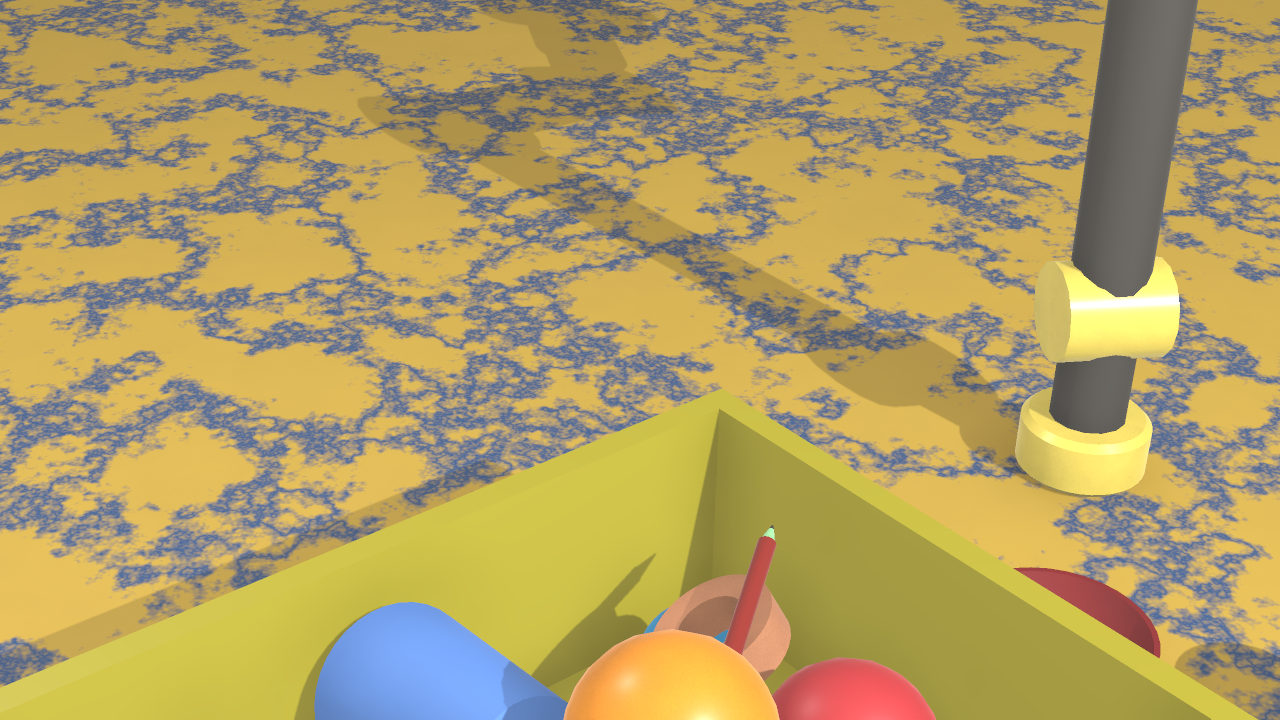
- which is nearer, the surface at (x=1028, y=115) or the surface at (x=1172, y=478)
- the surface at (x=1172, y=478)
- How far away does the surface at (x=711, y=498) sit from the point where this was shot?
- roughly 827 millimetres
- The surface at (x=1028, y=115) is how far from the surface at (x=216, y=592)?
- roughly 870 millimetres
- For this image, determine the depth of the surface at (x=1046, y=585).
- roughly 861 millimetres
- Is it the case that the surface at (x=216, y=592) is closer to the camera than the surface at (x=549, y=20)? Answer yes or no.
- yes
- I'd like the distance from the camera to the surface at (x=841, y=440).
- roughly 1004 millimetres
